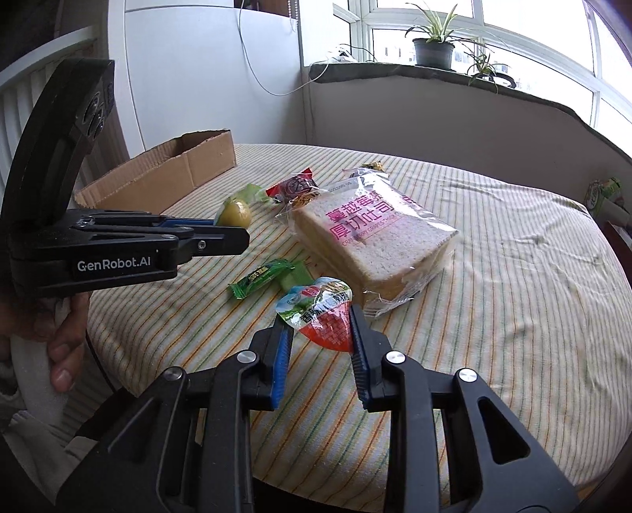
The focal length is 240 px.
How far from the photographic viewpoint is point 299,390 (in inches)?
4.47

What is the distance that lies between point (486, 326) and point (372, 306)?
0.269ft

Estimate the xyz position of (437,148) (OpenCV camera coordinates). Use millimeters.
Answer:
(382, -337, 643)

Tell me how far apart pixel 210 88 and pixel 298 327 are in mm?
580

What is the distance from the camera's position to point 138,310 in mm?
153

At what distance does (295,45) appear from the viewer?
1.956ft

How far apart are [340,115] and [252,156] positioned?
1.605 ft

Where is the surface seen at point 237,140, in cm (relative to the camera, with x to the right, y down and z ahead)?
(-20.9, -30.7, 57.1)

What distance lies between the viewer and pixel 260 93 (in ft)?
1.877

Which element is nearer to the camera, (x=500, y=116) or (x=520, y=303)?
(x=520, y=303)

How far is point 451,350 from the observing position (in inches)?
4.75

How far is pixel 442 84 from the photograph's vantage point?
507 mm

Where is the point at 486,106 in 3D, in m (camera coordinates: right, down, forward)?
(0.496, -0.431, 0.479)

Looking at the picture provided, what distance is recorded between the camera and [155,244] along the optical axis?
0.089 metres

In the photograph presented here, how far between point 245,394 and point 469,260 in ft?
0.627

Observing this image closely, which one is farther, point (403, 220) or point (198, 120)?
point (198, 120)

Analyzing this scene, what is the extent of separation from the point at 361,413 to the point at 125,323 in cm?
18.0

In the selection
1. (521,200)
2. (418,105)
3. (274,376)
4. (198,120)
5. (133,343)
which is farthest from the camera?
(418,105)

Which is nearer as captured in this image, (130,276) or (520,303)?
(130,276)

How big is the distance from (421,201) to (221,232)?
212mm

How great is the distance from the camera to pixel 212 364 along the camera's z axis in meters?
0.124

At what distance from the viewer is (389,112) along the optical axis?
64.8 centimetres

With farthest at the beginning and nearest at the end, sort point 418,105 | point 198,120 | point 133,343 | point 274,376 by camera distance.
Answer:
point 418,105 > point 198,120 > point 133,343 > point 274,376
